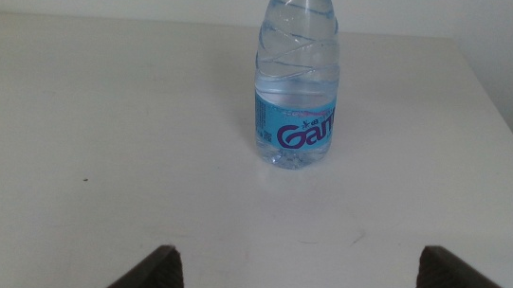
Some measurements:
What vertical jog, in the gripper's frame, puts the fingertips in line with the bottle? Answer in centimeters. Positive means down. -3.6
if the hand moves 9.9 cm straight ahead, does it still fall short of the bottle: Yes
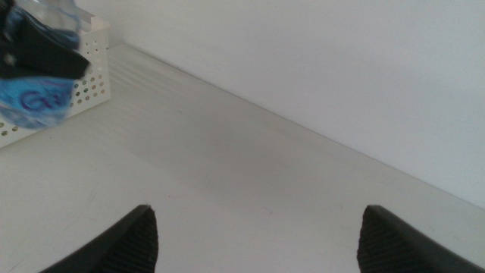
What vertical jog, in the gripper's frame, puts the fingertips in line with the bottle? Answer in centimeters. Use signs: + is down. -0.3
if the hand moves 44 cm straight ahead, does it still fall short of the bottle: No
